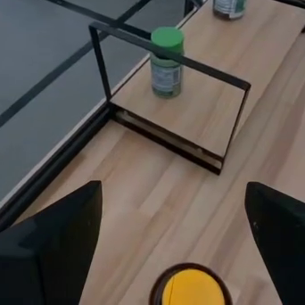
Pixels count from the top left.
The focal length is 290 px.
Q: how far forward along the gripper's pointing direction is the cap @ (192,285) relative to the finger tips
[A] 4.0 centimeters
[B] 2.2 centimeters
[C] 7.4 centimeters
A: C
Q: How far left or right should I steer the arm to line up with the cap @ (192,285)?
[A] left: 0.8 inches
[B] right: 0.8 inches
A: B
